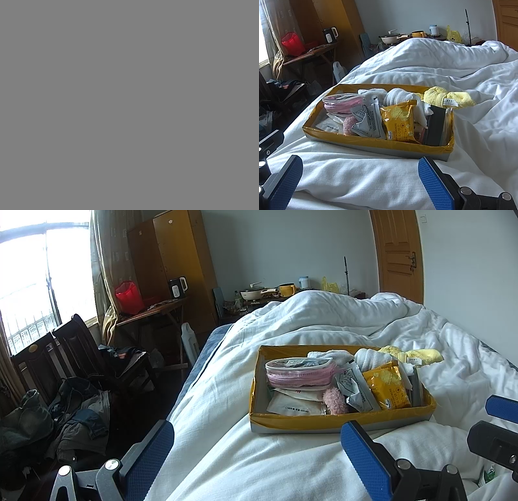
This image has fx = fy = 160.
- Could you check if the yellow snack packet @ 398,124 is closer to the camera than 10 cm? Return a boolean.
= false
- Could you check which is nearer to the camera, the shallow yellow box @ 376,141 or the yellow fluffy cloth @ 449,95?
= shallow yellow box
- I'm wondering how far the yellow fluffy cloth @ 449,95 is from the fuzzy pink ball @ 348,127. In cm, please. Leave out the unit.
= 20.5
